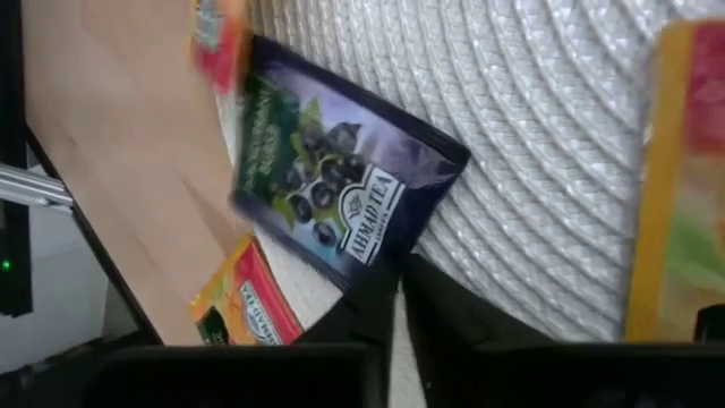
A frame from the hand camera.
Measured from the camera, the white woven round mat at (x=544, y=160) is 7.4cm away.
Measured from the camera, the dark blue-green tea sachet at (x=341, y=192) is 10.2cm away.
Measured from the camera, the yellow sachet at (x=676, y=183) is 6.4cm away.
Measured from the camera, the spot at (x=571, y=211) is 7.4cm away.
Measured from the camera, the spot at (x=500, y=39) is 7.4cm away.
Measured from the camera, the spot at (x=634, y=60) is 6.4cm away.
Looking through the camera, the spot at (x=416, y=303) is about 9.1cm away.
